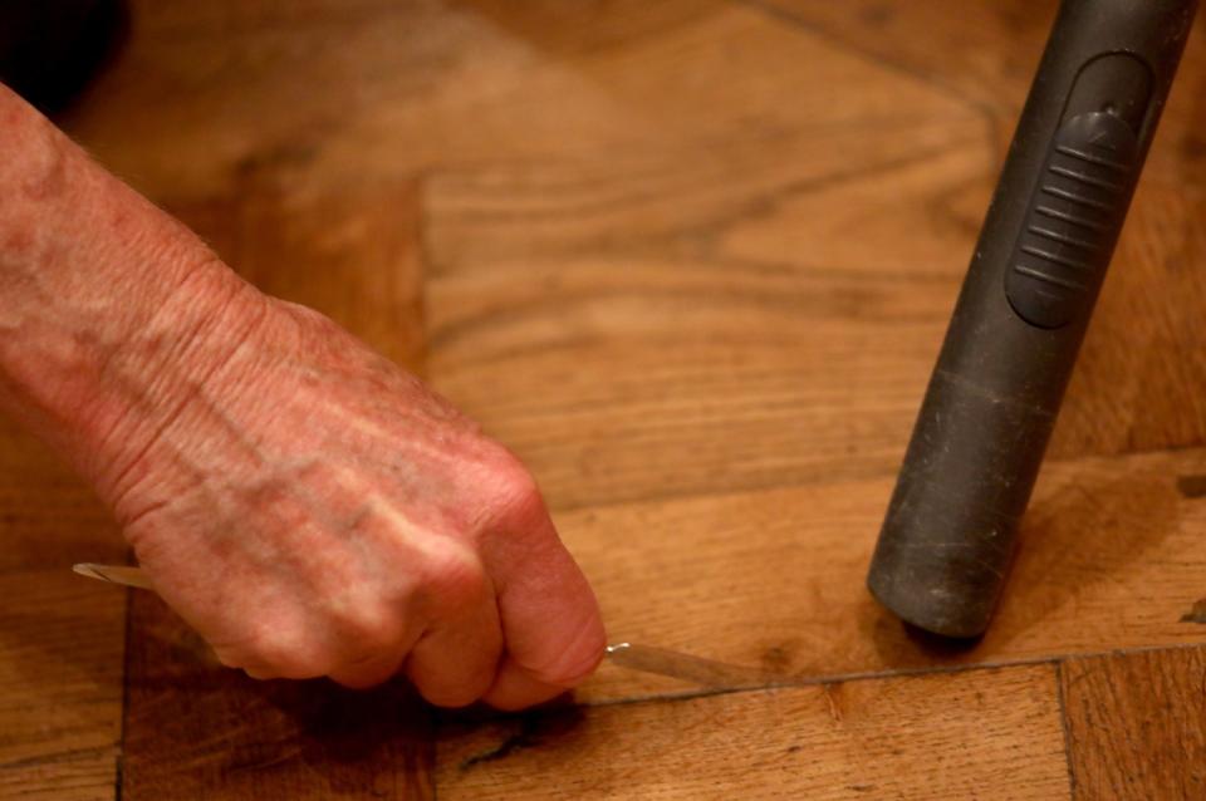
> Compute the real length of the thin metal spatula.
200 mm.
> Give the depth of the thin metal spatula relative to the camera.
575 mm.
